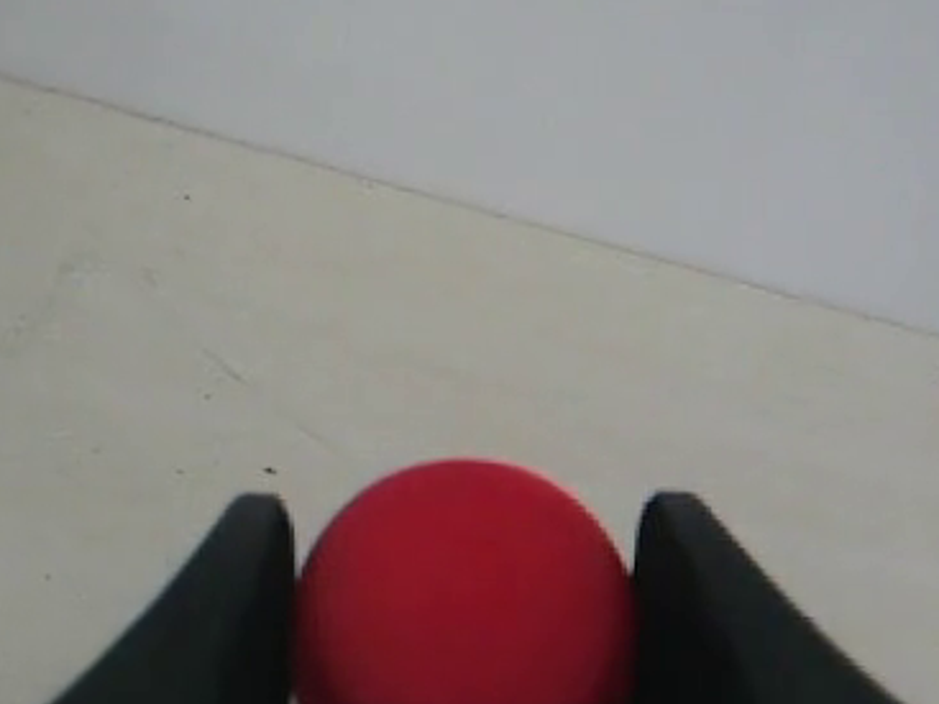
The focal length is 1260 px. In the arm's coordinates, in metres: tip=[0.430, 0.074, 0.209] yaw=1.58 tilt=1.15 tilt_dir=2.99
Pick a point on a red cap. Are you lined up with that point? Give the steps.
Red cap: at (464, 648)
Going straight down, the gripper lands at: (466, 585)
Offset right in the picture ≈ -0.004 m
Offset up in the picture ≈ -0.012 m
Picture right, in the arm's axes = (cos(yaw), sin(yaw)) = (cos(1.58), sin(1.58)) = (-0.009, 1.000)
Picture up, in the arm's axes = (-sin(yaw), cos(yaw)) = (-1.000, -0.009)
Move = offset right × picture right + offset up × picture up = -0.004 × (-0.009, 1.000) + (-0.012) × (-1.000, -0.009) = (0.012, -0.004) m
New position = tip + move = (0.430, 0.074) + (0.012, -0.004) = (0.442, 0.070) m
Length of the move = √(0.012² + (-0.004)²) = 0.013 m
Lined up (within 0.02 m)? 0.013 < 0.02, so yes
